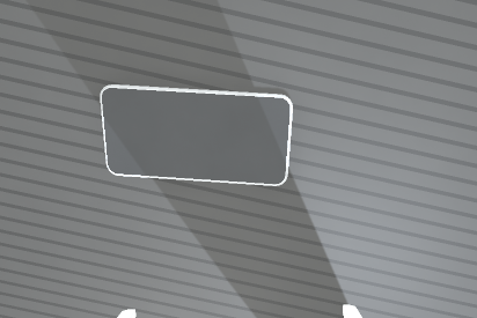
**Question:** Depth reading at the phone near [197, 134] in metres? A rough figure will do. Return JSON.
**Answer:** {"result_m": 0.32}

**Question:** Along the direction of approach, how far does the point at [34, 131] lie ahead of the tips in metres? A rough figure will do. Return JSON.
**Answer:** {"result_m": 0.20}

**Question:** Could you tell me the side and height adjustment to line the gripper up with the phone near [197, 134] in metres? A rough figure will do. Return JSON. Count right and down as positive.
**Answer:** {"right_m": -0.04, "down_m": -0.03}

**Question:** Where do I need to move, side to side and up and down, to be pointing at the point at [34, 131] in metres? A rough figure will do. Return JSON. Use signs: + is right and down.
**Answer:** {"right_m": -0.17, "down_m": -0.02}

